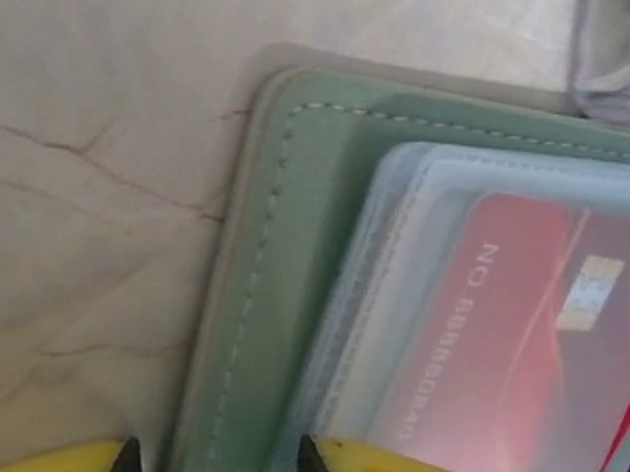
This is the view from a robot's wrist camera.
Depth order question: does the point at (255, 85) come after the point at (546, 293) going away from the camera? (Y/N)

N

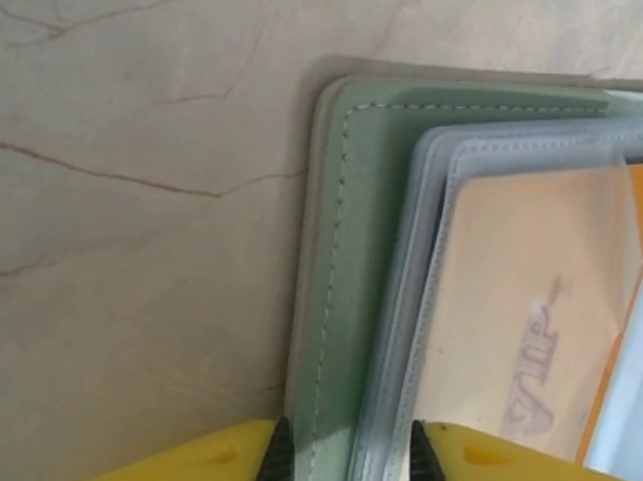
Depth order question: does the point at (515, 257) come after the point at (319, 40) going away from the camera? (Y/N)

Y

